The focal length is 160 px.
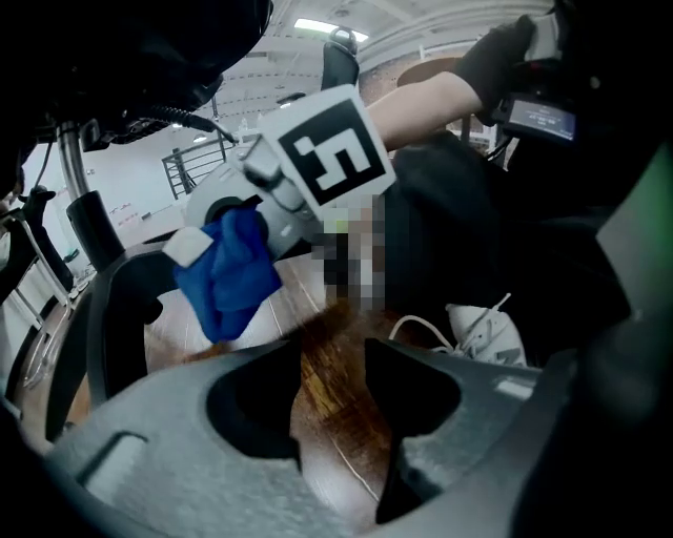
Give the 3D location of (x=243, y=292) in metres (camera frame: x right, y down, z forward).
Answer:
(-0.081, 0.024, 0.127)

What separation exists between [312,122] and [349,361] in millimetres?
240

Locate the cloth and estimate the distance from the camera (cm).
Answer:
(226, 274), 12.2 cm

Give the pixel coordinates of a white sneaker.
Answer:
(484, 331)

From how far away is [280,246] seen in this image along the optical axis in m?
0.151

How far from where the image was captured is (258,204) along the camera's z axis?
132 mm

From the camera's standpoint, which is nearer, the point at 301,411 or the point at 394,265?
the point at 301,411

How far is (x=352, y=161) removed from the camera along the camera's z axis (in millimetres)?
104

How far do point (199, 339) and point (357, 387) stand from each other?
9.99 inches

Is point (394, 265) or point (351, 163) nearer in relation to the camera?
point (351, 163)

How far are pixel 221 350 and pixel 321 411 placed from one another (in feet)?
0.541

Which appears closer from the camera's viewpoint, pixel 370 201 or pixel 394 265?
pixel 370 201

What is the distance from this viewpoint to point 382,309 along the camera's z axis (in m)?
0.234

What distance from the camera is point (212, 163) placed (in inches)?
76.52

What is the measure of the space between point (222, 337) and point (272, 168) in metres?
0.161

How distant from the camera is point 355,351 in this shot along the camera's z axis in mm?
189

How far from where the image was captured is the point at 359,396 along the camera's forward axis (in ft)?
0.482

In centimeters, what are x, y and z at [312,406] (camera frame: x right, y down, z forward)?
(-2.5, 15.7, 14.2)

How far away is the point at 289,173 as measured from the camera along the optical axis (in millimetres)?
105
